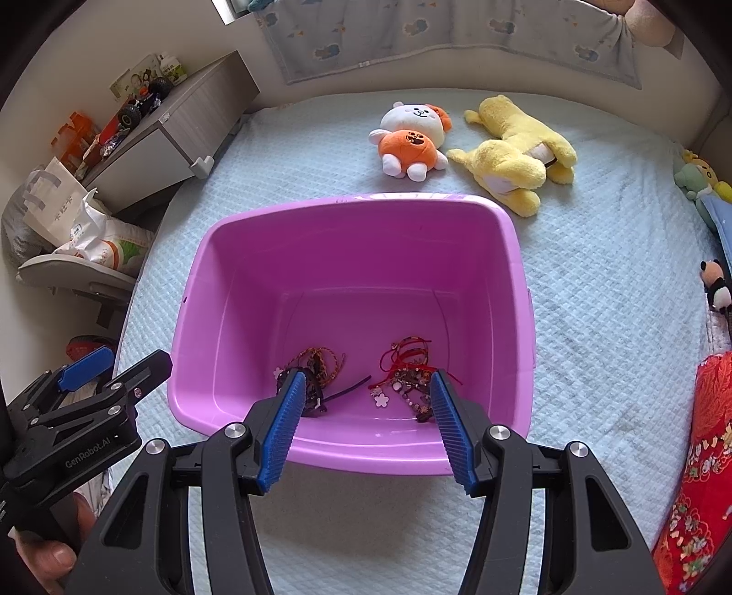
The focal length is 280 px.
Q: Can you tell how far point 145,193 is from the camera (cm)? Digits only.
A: 60.4
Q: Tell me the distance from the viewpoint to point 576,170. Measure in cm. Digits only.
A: 44.7
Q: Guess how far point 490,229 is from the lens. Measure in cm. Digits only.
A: 25.7
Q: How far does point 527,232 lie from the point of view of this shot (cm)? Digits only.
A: 42.3
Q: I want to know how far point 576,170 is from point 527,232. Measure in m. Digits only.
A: 0.266
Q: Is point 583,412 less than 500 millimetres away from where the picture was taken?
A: yes
